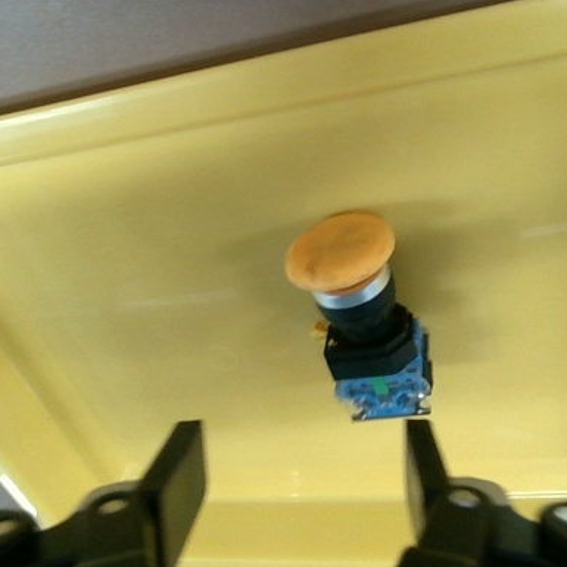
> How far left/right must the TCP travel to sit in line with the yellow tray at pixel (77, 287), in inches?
4.2 inches left
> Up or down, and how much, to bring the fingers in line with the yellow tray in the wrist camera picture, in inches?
1.1 inches up
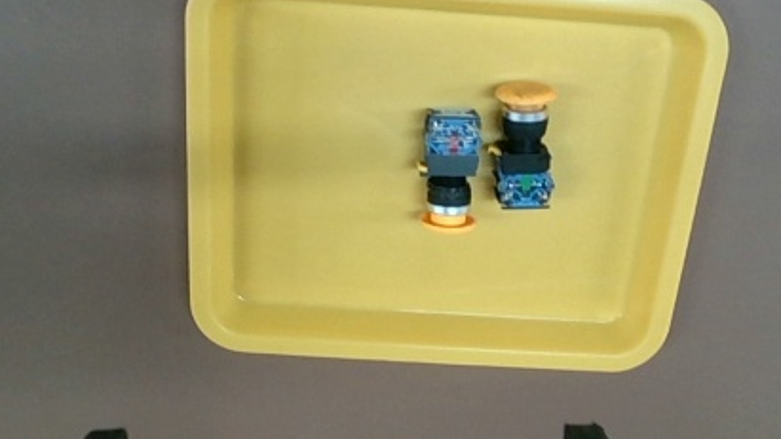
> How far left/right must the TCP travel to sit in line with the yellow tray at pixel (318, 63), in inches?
1.5 inches left
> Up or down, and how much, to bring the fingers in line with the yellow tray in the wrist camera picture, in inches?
3.6 inches up
